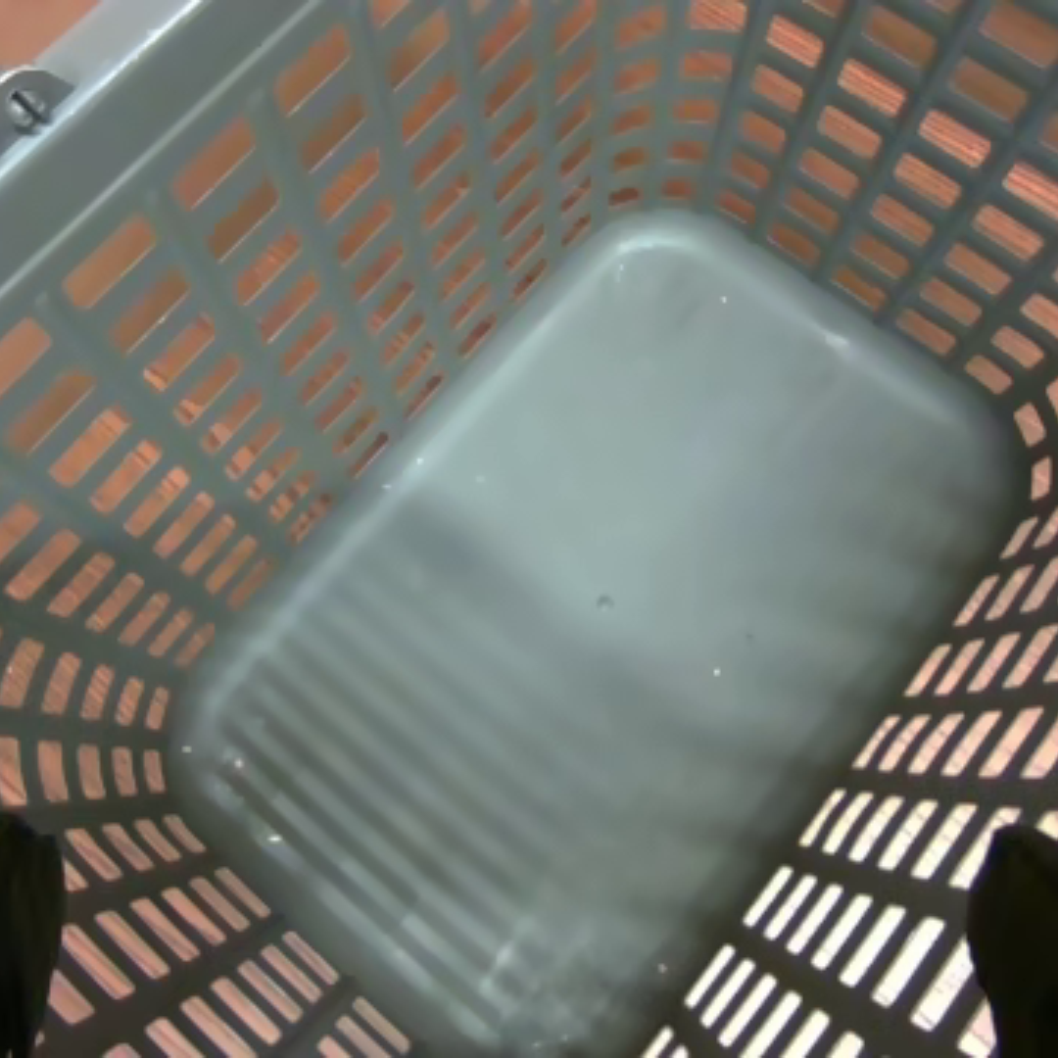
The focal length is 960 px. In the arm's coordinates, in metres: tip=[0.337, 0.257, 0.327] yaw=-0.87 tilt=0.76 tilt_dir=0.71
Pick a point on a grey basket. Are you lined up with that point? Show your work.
Grey basket: pixel (618, 559)
Where the gripper would land if it went straight down: (504, 845)
Offset right in the picture ≈ 0.043 m
Offset up in the picture ≈ 0.104 m
Picture right, in the arm's axes = (cos(yaw), sin(yaw)) = (cos(-0.87), sin(-0.87)) = (0.645, -0.764)
Picture up, in the arm's axes = (-sin(yaw), cos(yaw)) = (0.764, 0.645)
Move = offset right × picture right + offset up × picture up = 0.043 × (0.645, -0.764) + 0.104 × (0.764, 0.645) = (0.107, 0.034) m
Target = tip + move = (0.337, 0.257) + (0.107, 0.034) = (0.444, 0.291) m
Distance to move = √(0.107² + 0.034²) = 0.112 m
Lined up (within 0.02 m)? 0.112 ≥ 0.02, so no
